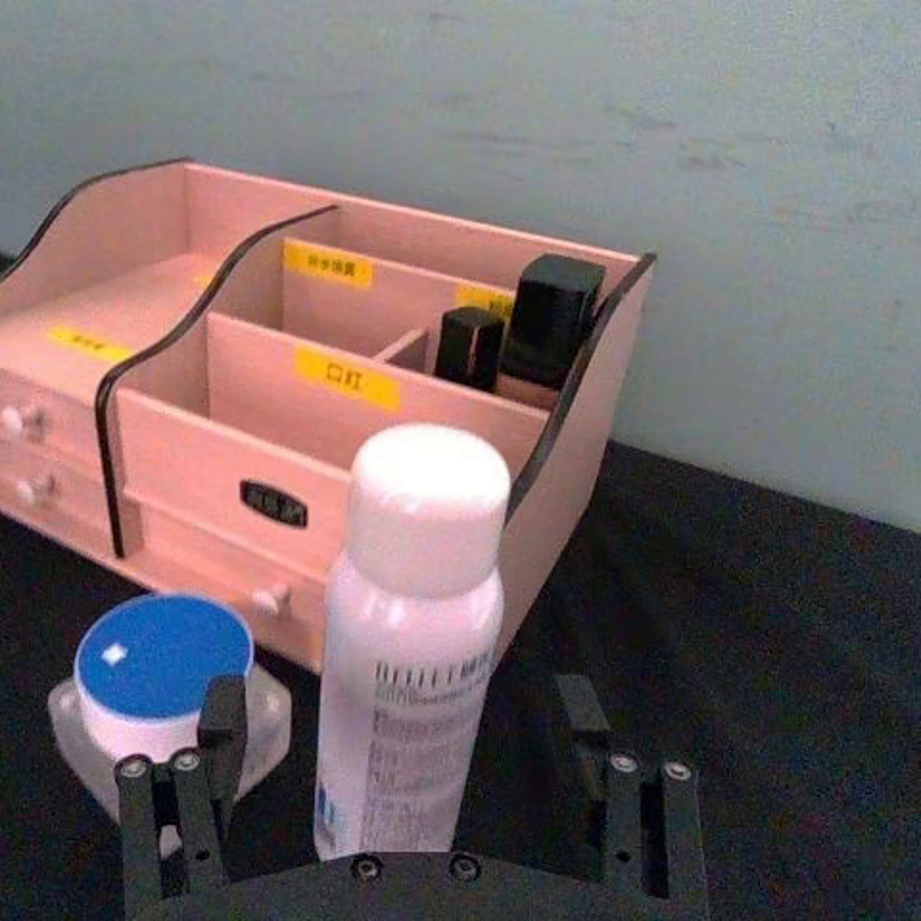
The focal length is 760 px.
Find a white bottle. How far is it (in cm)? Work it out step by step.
Location: (413, 593)
Edges: (327, 638), (492, 649)
Span in pixels = sqrt((492 - 327)^2 + (649 - 638)^2) = 165 px
Physical span: about 3.9 cm
Distance from the camera = focal length * physical span / span in pixels = 760 * 3.9 / 165 = 18.0 cm
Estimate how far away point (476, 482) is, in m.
0.160
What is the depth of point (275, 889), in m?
0.101
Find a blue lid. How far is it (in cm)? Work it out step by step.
Location: (148, 657)
Edges: (77, 657), (252, 657)
Span in pixels = 252 - 77 = 175 px
Physical span: about 5.2 cm
Distance from the camera = focal length * physical span / span in pixels = 760 * 5.2 / 175 = 22.6 cm
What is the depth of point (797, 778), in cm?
27.1
